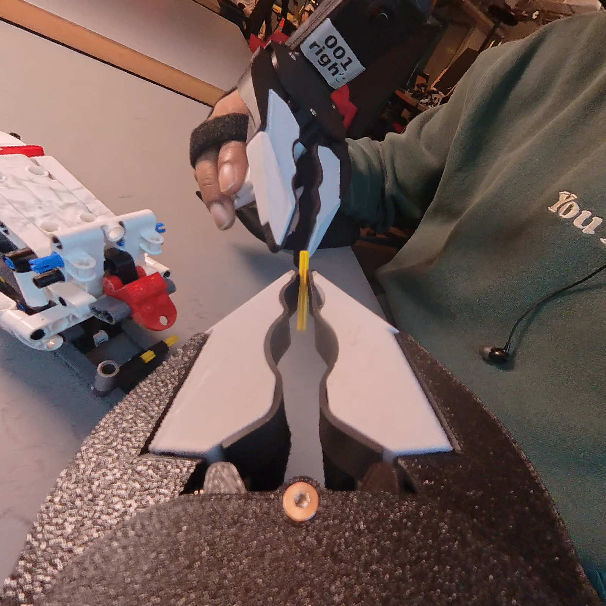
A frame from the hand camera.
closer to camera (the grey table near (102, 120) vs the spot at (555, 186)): The spot at (555, 186)
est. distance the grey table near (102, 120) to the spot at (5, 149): 28 centimetres
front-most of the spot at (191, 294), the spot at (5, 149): The spot at (5, 149)
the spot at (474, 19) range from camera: 473 centimetres
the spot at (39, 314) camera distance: 13 centimetres
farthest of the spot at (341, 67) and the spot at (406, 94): The spot at (406, 94)
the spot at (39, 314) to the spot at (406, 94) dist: 420 centimetres
